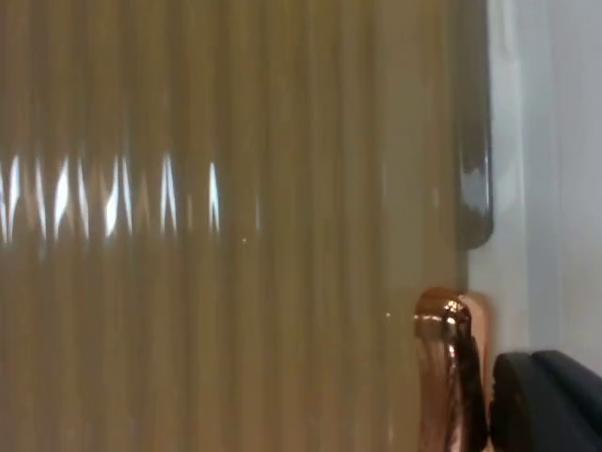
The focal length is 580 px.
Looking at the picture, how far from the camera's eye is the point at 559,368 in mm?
107

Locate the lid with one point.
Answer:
(235, 235)

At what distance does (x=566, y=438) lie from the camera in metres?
0.085

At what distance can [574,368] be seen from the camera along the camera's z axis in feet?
0.353
